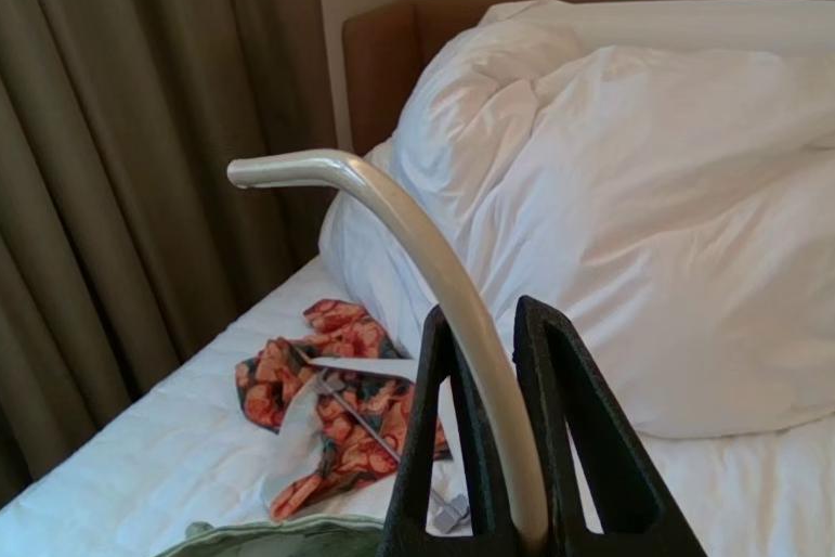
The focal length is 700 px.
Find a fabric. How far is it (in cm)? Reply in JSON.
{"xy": [764, 209], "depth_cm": 90.8}
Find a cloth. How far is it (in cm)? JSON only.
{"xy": [354, 464], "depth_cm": 94.8}
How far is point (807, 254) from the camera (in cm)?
89.2
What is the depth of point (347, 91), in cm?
155.7
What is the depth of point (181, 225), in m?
1.875
